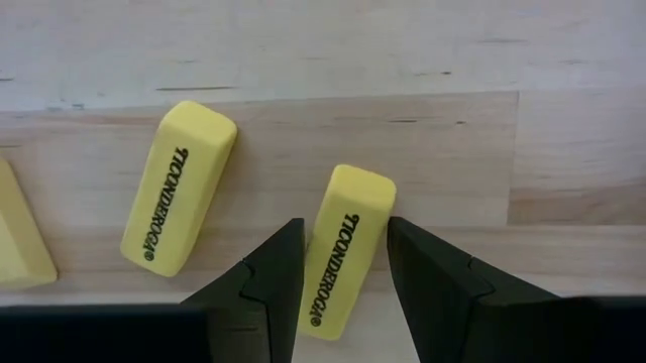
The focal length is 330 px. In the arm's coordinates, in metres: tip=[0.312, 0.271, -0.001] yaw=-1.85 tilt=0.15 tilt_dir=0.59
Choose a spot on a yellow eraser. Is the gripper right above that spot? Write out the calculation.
Yellow eraser: pixel (194, 140)
Spot straight below the gripper: (353, 234)
Error right in the image ≈ -0.050 m
Error up in the image ≈ 0.032 m
Image right, in the arm's axes = (cos(yaw), sin(yaw)) = (cos(-1.85), sin(-1.85)) = (-0.276, -0.961)
Image up, in the arm's axes = (-sin(yaw), cos(yaw)) = (0.961, -0.276)
Move = error right * image right + error up * image up = -0.050 * (-0.276, -0.961) + 0.032 * (0.961, -0.276) = (0.045, 0.039) m
New position = tip + move = (0.312, 0.271) + (0.045, 0.039) = (0.357, 0.310) m
Distance to move = sqrt(0.045^2 + 0.039^2) = 0.060 m
Lined up (within 0.02 m)? 0.060 >= 0.02, so no
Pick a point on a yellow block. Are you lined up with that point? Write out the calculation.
Yellow block: pixel (27, 270)
Spot straight below the gripper: (353, 234)
Error right in the image ≈ -0.118 m
Error up in the image ≈ -0.017 m
Image right, in the arm's axes = (cos(yaw), sin(yaw)) = (cos(-1.85), sin(-1.85)) = (-0.276, -0.961)
Image up, in the arm's axes = (-sin(yaw), cos(yaw)) = (0.961, -0.276)
Move = error right * image right + error up * image up = -0.118 * (-0.276, -0.961) + (-0.017) * (0.961, -0.276) = (0.016, 0.118) m
New position = tip + move = (0.312, 0.271) + (0.016, 0.118) = (0.328, 0.389) m
Distance to move = sqrt(0.016^2 + 0.118^2) = 0.119 m
Lined up (within 0.02 m)? 0.119 >= 0.02, so no
